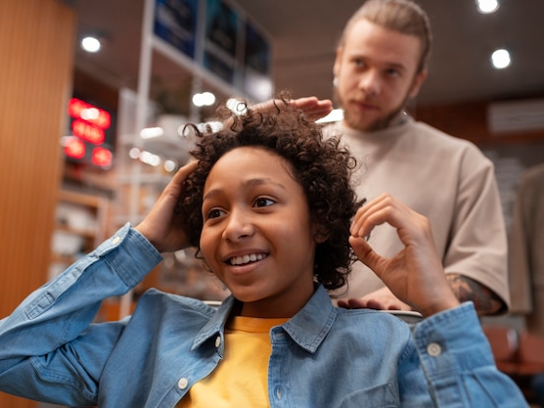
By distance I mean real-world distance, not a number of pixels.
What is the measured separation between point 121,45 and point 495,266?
15.4 ft

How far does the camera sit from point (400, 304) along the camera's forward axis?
123 cm

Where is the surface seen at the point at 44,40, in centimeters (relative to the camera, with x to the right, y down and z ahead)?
(-147, -105, 379)

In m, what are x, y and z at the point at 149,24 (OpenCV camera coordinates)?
(-0.78, -1.13, 3.72)

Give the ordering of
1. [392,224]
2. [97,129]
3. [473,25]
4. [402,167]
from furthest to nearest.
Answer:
[97,129]
[473,25]
[402,167]
[392,224]

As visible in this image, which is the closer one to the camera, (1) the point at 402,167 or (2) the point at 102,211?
(1) the point at 402,167

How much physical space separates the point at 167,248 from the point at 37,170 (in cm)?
278

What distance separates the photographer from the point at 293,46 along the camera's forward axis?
524 cm

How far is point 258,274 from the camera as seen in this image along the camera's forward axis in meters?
1.01

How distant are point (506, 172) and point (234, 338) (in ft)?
20.1

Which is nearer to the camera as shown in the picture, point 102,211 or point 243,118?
point 243,118

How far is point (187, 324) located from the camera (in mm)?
1161

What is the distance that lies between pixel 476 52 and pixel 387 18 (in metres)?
3.40

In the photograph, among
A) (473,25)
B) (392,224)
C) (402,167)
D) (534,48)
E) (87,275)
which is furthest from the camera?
(534,48)

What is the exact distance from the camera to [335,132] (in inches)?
62.3

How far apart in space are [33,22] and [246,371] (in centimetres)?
340

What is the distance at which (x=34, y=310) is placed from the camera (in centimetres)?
112

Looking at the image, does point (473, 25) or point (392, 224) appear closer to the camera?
point (392, 224)

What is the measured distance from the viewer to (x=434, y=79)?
5.07 metres

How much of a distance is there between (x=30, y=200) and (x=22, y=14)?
1.14 meters

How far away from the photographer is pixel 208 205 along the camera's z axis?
1.09 m

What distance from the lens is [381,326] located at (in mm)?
1011

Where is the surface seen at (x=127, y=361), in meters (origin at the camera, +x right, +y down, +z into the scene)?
(-0.27, 0.30, 1.12)
